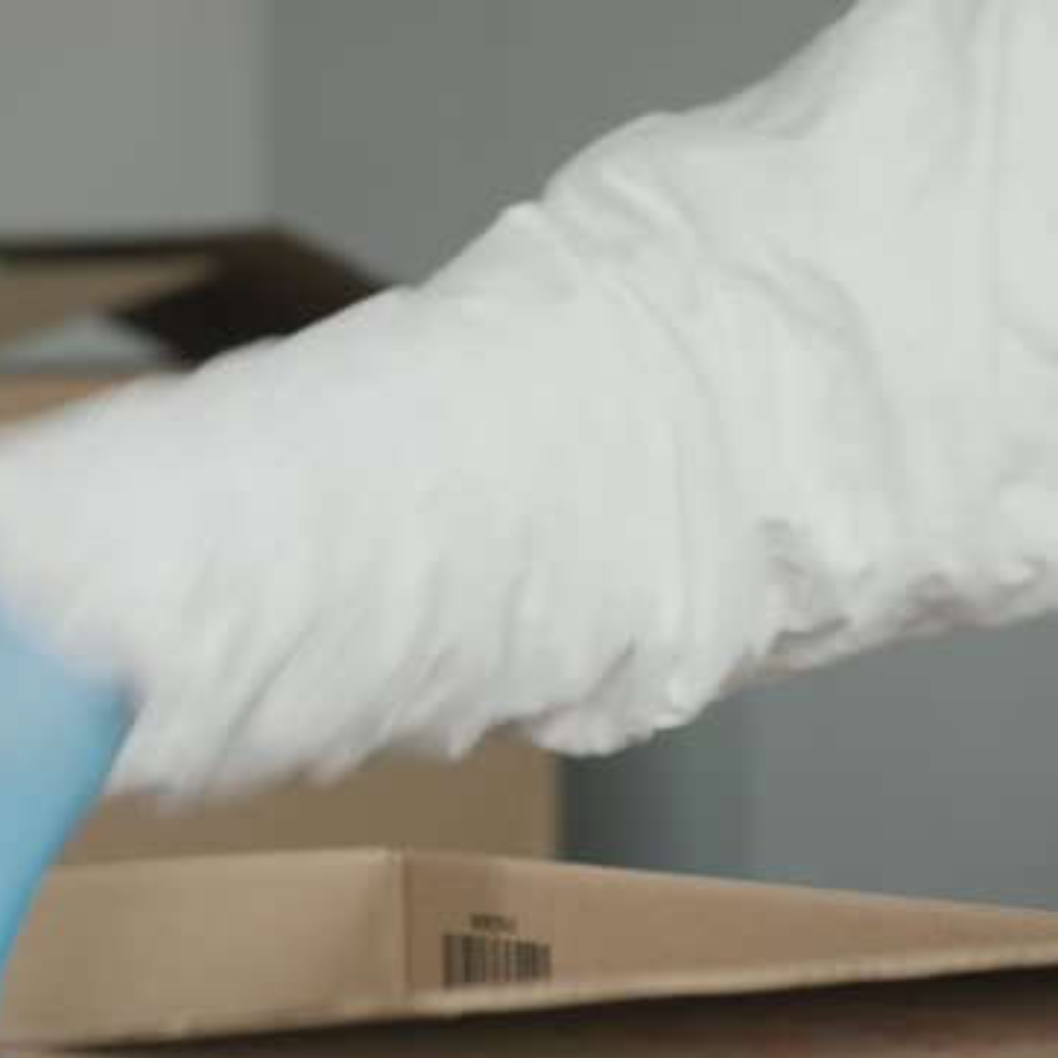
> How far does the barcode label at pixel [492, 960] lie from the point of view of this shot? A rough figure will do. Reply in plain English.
Judging by eye, the barcode label at pixel [492, 960] is 2.2 m from the camera.
